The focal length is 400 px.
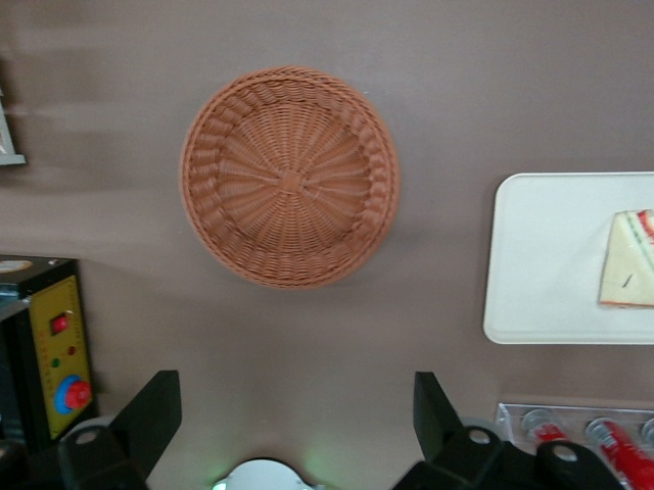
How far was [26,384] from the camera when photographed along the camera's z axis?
0.54 m

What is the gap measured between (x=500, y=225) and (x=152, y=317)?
565 mm

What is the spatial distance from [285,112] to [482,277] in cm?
37.8

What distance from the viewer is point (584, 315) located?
610mm

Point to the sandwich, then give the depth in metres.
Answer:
(628, 260), 0.557 metres

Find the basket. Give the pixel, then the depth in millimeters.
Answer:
[291,176], 562 millimeters

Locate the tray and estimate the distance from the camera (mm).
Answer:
[531,255], 589 mm

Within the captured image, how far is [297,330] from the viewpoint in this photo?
643mm

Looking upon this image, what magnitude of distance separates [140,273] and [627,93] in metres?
0.75

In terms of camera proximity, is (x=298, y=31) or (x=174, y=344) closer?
(x=298, y=31)

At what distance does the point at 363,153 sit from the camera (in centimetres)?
54.8

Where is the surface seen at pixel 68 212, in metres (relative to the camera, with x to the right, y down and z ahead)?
(-0.403, -0.058, 0.609)

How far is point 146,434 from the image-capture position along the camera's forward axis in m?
0.12

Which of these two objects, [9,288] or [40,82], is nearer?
[9,288]

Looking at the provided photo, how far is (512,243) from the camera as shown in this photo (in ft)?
1.92

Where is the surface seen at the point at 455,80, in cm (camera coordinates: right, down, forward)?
(17.0, -23.0, 53.3)

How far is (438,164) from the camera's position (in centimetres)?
56.3

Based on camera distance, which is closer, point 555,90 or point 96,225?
point 555,90

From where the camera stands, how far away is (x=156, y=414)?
127 mm

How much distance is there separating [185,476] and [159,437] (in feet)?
2.40
